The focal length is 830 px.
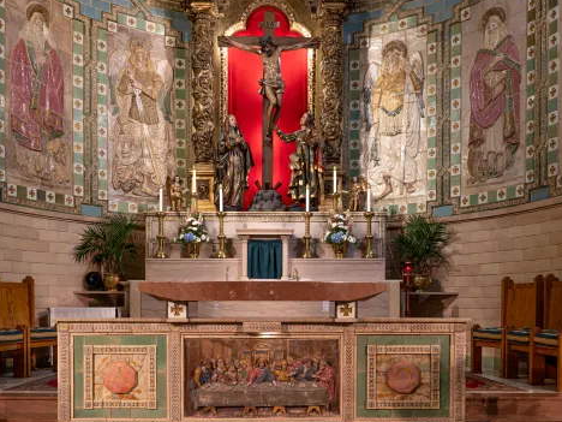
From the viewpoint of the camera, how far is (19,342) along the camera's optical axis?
9.73 metres

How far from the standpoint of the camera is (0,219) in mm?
11344

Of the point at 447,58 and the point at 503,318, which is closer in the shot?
the point at 503,318

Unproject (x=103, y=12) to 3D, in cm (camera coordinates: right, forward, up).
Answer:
(-290, 1349, 324)

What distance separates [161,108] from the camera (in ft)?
45.8

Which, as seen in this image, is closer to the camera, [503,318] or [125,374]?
[125,374]

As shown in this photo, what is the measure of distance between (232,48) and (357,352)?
26.1 feet

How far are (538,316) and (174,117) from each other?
686 centimetres

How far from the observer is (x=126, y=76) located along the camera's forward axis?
44.8 feet

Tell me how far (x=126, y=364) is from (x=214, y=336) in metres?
0.81

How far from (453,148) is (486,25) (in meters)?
1.93

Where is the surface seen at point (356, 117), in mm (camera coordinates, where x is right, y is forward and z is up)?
(1278, 14162, 1597)

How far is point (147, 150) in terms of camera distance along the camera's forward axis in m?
13.7

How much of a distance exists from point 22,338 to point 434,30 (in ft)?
26.4

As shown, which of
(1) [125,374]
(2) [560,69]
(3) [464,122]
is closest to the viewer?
(1) [125,374]

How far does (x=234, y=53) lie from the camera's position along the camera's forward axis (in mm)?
14152

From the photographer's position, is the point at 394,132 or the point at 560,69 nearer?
the point at 560,69

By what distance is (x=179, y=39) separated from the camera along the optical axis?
14.3 m

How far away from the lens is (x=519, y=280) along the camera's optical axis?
11643 millimetres

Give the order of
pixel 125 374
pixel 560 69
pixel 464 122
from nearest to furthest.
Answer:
1. pixel 125 374
2. pixel 560 69
3. pixel 464 122

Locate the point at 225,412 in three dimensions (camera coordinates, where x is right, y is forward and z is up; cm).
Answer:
(-50, 736, -179)

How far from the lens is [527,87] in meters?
11.7

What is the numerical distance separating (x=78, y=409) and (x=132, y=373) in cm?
57
